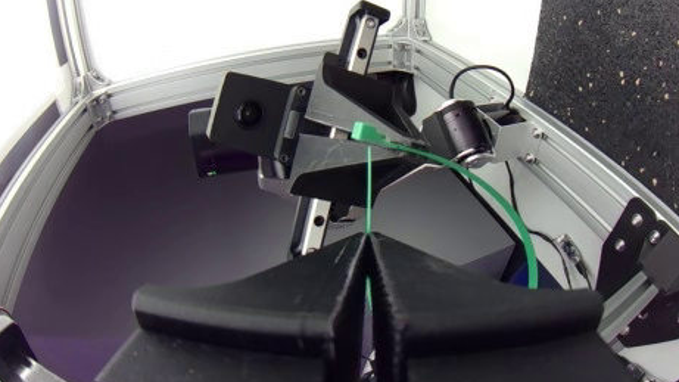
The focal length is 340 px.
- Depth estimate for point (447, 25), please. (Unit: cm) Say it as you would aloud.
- Fifty-eight centimetres
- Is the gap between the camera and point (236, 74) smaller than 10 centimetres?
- Nope
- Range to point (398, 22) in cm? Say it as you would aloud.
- Sixty-seven centimetres
